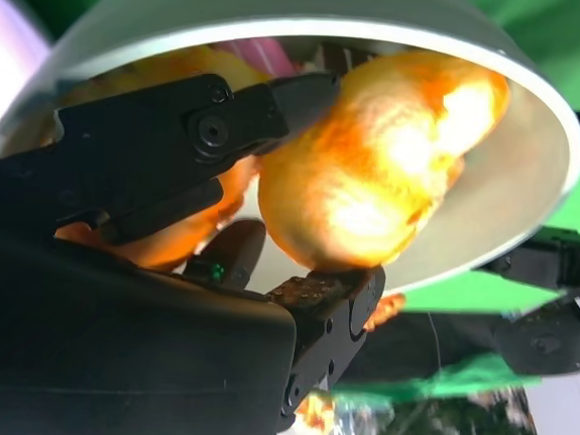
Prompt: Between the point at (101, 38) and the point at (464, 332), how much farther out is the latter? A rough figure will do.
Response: 900 millimetres

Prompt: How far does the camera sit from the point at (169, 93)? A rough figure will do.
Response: 75 millimetres

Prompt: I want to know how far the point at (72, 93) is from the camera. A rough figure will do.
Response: 83 millimetres

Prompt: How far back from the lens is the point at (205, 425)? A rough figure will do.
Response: 65 millimetres

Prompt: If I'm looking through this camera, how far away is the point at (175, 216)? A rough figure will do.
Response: 79 millimetres

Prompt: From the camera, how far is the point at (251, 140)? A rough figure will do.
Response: 82 millimetres

